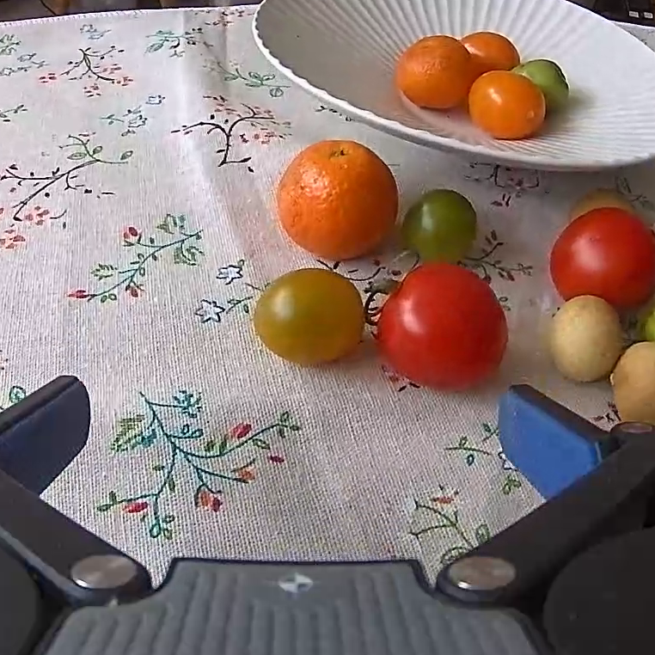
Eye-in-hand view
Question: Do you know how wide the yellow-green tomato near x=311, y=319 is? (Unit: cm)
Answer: Around 3.1 centimetres across.

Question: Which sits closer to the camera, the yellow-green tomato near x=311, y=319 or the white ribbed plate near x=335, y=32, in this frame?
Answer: That would be the yellow-green tomato.

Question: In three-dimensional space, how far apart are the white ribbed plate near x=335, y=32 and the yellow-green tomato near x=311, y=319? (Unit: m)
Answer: 0.184 metres

